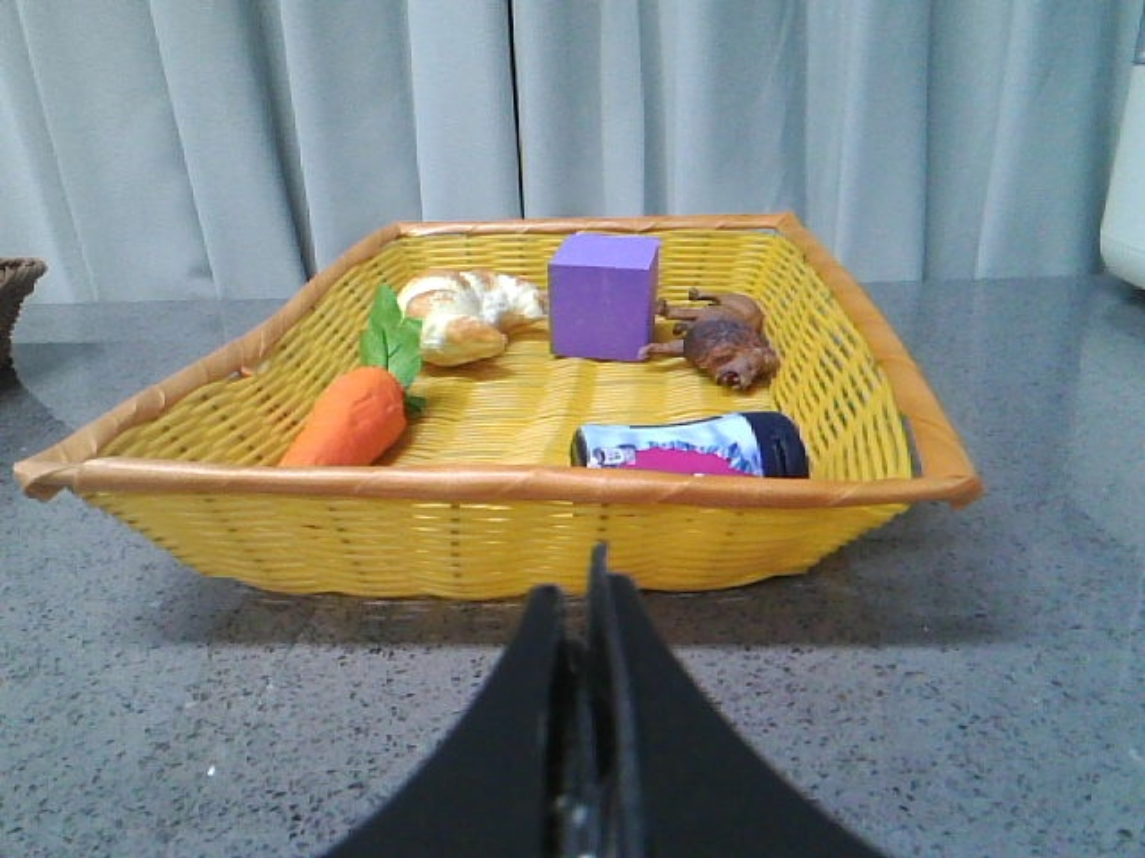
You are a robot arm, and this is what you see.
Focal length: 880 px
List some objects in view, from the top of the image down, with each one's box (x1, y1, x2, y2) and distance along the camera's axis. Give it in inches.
- white cylindrical object: [1100, 16, 1145, 288], 24.4 in
- yellow basket: [16, 214, 980, 599], 10.1 in
- purple cube: [549, 232, 660, 361], 19.9 in
- beige croissant: [397, 270, 546, 366], 19.8 in
- brown plush toy: [640, 288, 780, 390], 18.7 in
- orange carrot: [279, 365, 406, 467], 15.6 in

